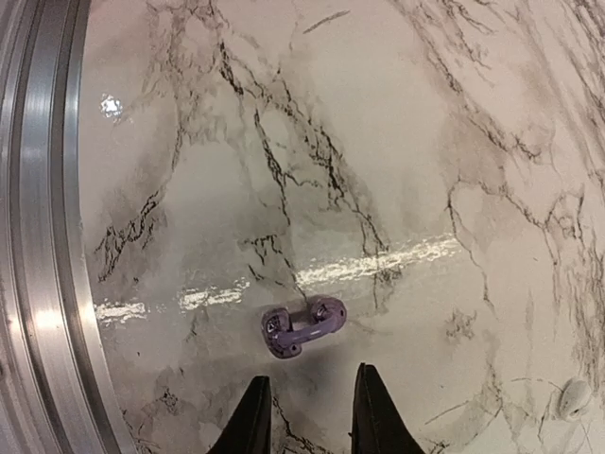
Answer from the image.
The camera is separated from point (507,113) by 13.5 cm.
The distance separating point (372,329) and point (529,272) is roughly 8.4 cm.
The scene depth at point (452,142) is 13.0 cm.
The distance from point (507,113) to point (204,30) is 15.4 cm.
The Euclidean distance from point (298,442) to point (452,142) measures 14.2 cm.
The camera is separated from point (372,329) by 11.8 cm.
